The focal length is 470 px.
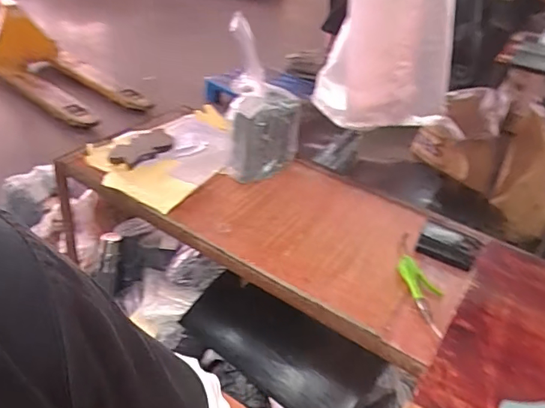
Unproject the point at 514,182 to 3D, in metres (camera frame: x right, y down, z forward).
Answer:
(1.199, -0.108, 2.337)

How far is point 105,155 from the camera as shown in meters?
1.32

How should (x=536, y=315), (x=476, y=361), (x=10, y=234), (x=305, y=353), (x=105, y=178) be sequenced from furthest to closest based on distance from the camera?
(x=305, y=353) → (x=105, y=178) → (x=536, y=315) → (x=476, y=361) → (x=10, y=234)

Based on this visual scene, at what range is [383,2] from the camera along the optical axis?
790 mm

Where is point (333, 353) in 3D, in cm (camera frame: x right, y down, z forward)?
(17.6, 43.3, 136.4)

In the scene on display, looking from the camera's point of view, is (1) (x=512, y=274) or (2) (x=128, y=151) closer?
(1) (x=512, y=274)

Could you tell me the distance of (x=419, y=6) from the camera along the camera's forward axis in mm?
828

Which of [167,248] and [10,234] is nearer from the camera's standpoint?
[10,234]

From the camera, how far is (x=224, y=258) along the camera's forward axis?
1.04 meters

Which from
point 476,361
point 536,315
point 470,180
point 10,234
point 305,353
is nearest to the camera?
point 10,234

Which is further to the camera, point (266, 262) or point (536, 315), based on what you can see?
point (266, 262)

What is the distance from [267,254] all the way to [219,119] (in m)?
0.60

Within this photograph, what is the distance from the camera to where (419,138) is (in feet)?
7.46

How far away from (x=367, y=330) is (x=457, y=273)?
0.31m

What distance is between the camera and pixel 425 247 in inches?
44.71

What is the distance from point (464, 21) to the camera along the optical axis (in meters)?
0.88

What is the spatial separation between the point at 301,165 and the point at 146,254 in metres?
0.59

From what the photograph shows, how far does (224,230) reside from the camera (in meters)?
1.11

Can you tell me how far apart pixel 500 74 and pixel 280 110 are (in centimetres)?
181.3

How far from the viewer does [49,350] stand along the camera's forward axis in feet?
0.57

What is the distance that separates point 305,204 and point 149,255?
1.949 ft

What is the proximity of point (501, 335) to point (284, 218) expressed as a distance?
61.0 centimetres

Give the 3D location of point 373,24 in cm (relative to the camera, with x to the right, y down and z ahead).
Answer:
(17.6, -31.2, 82.3)
